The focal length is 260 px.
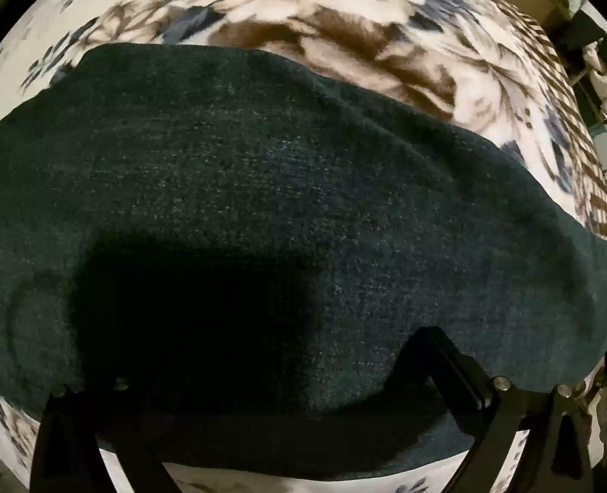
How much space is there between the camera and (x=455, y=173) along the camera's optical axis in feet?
0.322

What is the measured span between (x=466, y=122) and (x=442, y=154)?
1.61 inches

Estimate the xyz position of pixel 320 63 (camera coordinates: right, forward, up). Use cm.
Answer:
(0.7, 10.0, 8.6)

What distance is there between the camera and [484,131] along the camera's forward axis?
111mm

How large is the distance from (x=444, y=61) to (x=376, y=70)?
54mm

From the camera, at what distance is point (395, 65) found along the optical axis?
10.7 centimetres

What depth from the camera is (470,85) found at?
0.112 metres

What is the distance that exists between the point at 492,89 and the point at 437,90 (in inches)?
2.22

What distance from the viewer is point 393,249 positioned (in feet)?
0.289

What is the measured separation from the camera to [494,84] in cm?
11.6

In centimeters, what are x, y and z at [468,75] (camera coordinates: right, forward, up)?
(10.3, 11.3, 10.9)

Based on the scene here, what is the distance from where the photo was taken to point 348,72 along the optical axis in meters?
0.103

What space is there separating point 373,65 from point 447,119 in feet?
0.156

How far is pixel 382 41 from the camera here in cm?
10.7

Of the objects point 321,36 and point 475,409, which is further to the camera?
point 321,36

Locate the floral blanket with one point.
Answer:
(351, 26)
